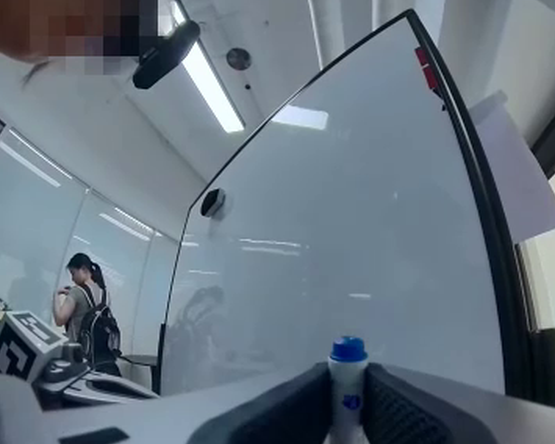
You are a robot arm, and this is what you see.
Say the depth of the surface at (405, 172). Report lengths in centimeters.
Somewhere near 23.3 centimeters.

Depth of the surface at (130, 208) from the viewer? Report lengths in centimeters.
Close to 299.9 centimeters.

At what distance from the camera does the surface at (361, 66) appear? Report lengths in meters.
0.397 meters, roughly.

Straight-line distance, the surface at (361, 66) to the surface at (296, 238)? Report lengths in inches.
Somewhere around 13.8 inches.

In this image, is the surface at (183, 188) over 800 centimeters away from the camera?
No

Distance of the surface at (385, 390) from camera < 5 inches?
Yes

